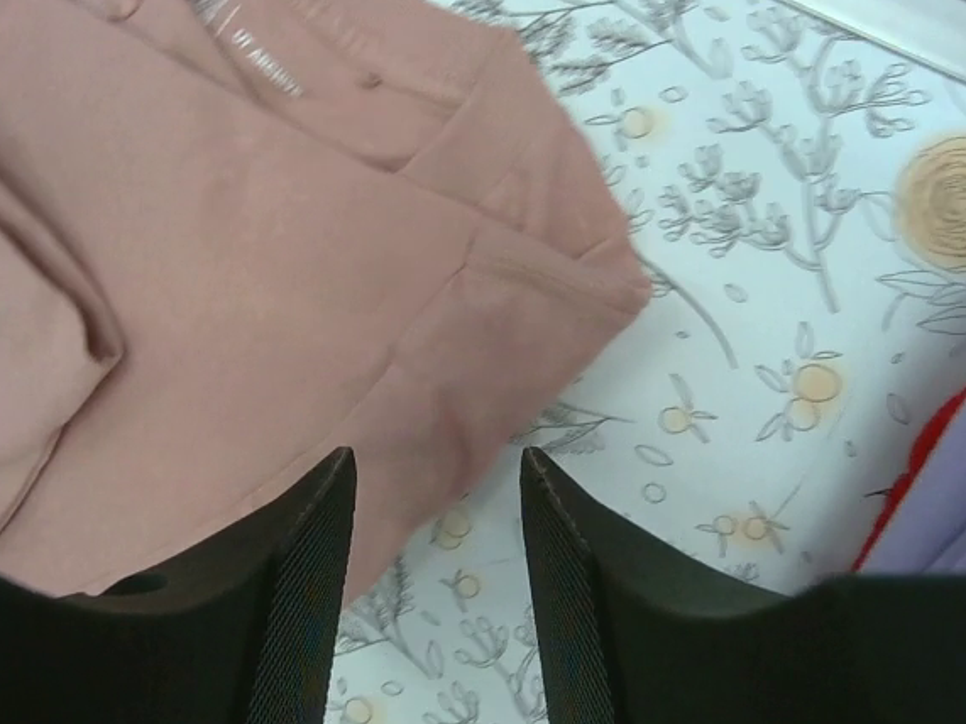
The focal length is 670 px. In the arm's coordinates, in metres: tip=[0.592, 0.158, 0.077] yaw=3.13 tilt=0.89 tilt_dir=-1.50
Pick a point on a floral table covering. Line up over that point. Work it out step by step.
Floral table covering: pixel (792, 166)
Going straight down, the gripper lands at: (451, 446)
Offset right in the picture ≈ 0.099 m
Offset up in the picture ≈ 0.081 m
Picture right, in the arm's axes = (cos(yaw), sin(yaw)) = (cos(3.13), sin(3.13)) = (-1.000, 0.012)
Picture up, in the arm's axes = (-sin(yaw), cos(yaw)) = (-0.012, -1.000)
Move = offset right · picture right + offset up · picture up = 0.099 · (-1.000, 0.012) + 0.081 · (-0.012, -1.000) = (-0.100, -0.080) m
Target = tip + move = (0.592, 0.158) + (-0.100, -0.080) = (0.492, 0.078) m
Distance to move = √((-0.100)² + (-0.080)²) = 0.128 m
Lined up before the move (within 0.02 m)? 0.128 ≥ 0.02, so no
